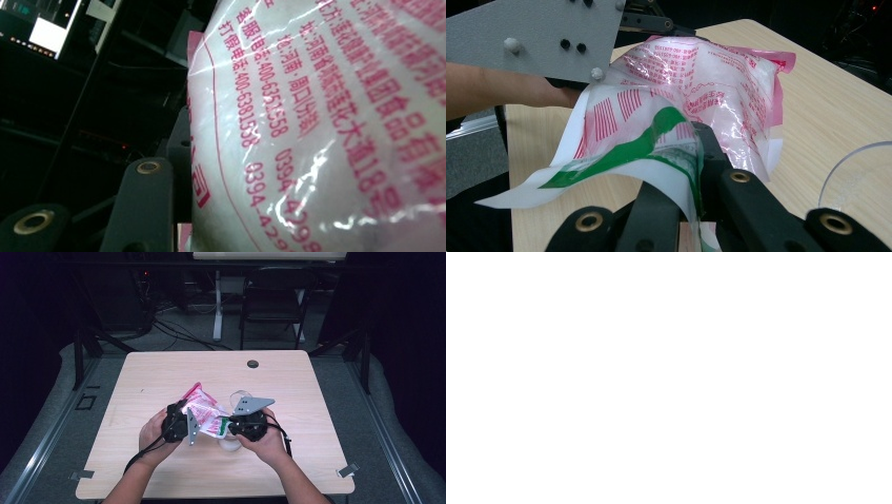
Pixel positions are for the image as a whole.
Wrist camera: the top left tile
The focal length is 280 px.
Say the depth of the bag at column 356, row 125.
[A] 0.03 meters
[B] 0.06 meters
-> [B]
What margin of depth does point column 3, row 155 have over point column 356, row 138?
[A] 1.51 meters
[B] 0.81 meters
[C] 2.80 meters
-> [A]
How far does the camera sit from point column 138, row 88?
[A] 10.66 meters
[B] 1.84 meters
[C] 3.30 meters
[D] 5.93 meters
-> [B]
Point column 16, row 45 further away than point column 116, row 40?
[A] No
[B] Yes
-> [B]
distance from camera to point column 4, row 167?
[A] 0.41 meters
[B] 0.80 meters
[C] 1.58 meters
-> [C]
Depth to point column 359, row 54, please.
[A] 0.10 meters
[B] 0.07 meters
[C] 0.16 meters
[D] 0.05 meters
-> [B]
